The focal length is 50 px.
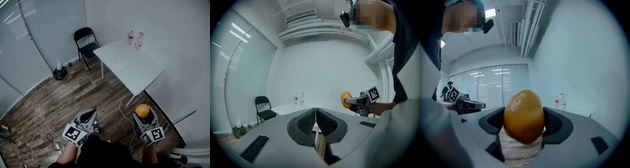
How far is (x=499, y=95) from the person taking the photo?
5.545 feet

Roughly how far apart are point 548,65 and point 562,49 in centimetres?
50.6

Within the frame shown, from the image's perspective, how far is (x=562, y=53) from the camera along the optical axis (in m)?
0.706

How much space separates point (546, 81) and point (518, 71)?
1.194 meters

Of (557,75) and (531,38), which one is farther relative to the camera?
(531,38)

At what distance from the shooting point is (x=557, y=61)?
2.857 feet

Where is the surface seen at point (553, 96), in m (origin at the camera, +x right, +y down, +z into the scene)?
(0.667, 0.315, 1.070)

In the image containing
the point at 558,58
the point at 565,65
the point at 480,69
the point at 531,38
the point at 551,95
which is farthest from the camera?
the point at 480,69

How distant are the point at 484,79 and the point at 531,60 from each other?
7.436ft

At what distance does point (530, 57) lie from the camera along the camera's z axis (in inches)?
89.23

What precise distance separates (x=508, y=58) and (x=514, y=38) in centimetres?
93.4

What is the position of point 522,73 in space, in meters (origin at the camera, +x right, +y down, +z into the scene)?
(-0.118, -0.390, 2.024)

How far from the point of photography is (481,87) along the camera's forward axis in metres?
1.619

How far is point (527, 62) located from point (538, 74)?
2.721 ft

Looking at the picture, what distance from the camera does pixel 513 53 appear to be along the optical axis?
2166mm

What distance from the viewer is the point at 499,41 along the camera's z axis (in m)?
1.732

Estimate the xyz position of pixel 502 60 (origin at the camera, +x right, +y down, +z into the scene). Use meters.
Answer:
(-0.993, -1.010, 2.003)

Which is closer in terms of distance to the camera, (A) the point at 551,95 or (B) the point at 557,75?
(B) the point at 557,75

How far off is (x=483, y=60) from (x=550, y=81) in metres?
2.898

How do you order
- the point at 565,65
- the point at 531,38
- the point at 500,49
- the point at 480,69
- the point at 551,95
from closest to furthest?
the point at 565,65
the point at 551,95
the point at 531,38
the point at 480,69
the point at 500,49

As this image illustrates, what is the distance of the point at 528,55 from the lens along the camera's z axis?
7.495 feet

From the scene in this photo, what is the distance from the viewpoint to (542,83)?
59.86 inches

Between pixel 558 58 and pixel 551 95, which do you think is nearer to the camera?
pixel 558 58
